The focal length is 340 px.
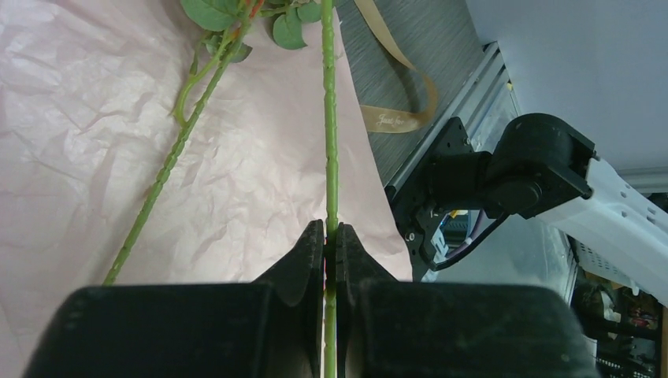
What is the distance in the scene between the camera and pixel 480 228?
0.451m

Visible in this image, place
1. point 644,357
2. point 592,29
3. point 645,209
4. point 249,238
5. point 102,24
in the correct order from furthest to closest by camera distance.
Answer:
point 644,357
point 592,29
point 645,209
point 249,238
point 102,24

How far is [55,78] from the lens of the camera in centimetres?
17.2

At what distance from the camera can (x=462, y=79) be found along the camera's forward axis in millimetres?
474

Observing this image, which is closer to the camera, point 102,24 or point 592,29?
point 102,24

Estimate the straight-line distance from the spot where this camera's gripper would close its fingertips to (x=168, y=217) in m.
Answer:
0.113

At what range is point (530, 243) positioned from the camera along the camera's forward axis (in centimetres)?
61.5

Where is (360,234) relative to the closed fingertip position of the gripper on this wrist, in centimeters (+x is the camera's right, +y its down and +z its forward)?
(2.7, 2.1, 15.2)

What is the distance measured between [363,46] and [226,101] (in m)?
0.166

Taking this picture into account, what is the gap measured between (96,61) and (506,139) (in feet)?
1.044

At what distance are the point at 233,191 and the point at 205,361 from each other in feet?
0.704

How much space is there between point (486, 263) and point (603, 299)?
3.357 meters

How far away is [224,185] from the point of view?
0.232 m

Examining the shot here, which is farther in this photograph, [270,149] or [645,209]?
[645,209]

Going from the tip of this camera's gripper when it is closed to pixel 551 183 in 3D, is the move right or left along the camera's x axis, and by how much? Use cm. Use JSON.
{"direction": "right", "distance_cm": 18.5}

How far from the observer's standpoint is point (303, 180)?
10.84 inches

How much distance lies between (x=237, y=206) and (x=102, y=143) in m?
0.087

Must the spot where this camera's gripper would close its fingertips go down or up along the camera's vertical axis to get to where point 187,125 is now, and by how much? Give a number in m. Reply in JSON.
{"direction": "up", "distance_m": 0.058}

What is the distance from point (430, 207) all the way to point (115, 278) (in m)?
0.299

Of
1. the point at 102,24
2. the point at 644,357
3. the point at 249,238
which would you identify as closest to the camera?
the point at 102,24

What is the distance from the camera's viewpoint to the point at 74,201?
0.176 meters

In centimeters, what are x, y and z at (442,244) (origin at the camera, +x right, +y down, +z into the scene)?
(13.3, 6.7, 41.8)

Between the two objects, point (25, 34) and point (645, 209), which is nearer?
point (25, 34)

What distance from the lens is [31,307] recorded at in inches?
6.43

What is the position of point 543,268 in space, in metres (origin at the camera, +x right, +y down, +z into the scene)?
(0.405, 0.153, 0.653)

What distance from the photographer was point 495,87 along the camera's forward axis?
54.5cm

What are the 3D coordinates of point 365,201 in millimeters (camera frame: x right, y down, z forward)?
(29, 11, 309)
